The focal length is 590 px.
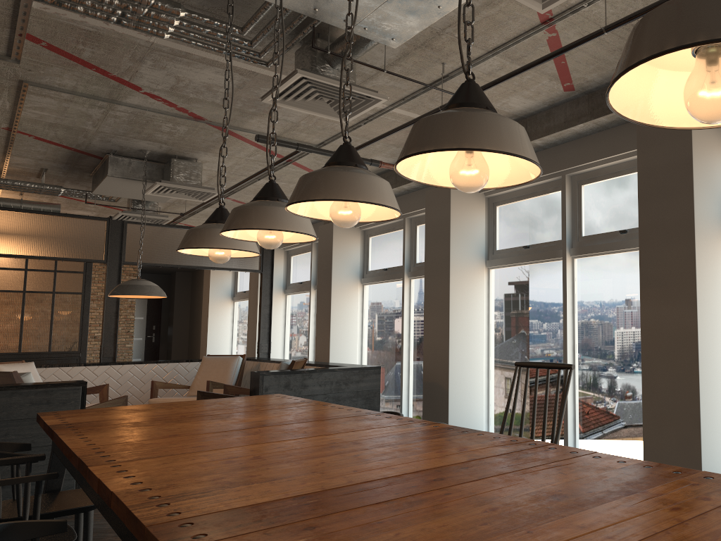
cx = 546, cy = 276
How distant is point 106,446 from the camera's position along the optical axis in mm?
1974

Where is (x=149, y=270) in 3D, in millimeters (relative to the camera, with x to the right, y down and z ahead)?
(-9173, -145, 13545)

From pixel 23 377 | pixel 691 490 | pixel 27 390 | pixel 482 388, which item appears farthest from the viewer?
pixel 482 388

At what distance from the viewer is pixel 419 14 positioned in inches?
124

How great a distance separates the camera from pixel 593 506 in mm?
1258

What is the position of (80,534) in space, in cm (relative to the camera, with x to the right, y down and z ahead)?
(-208, 115, 262)

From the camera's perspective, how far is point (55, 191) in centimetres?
703

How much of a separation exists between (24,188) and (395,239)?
167 inches

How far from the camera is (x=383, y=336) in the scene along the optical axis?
7813mm

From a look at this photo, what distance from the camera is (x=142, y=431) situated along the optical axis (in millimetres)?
2284

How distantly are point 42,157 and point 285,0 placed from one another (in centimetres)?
537

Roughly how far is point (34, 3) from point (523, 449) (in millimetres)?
3955

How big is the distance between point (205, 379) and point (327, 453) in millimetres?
6463

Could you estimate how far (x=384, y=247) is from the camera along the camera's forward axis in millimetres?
7974

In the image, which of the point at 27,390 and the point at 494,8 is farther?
the point at 27,390

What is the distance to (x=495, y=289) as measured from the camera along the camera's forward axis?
20.4 ft

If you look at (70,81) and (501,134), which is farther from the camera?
(70,81)

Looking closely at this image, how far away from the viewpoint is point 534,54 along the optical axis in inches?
162

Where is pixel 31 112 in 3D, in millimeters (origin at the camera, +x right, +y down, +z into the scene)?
(-4486, -1427, 5097)

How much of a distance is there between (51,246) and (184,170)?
2.69 metres

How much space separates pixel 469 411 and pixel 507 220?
200 cm

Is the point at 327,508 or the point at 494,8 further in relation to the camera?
the point at 494,8

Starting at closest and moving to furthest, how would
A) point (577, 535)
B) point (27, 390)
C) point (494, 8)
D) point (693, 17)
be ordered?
1. point (693, 17)
2. point (577, 535)
3. point (494, 8)
4. point (27, 390)
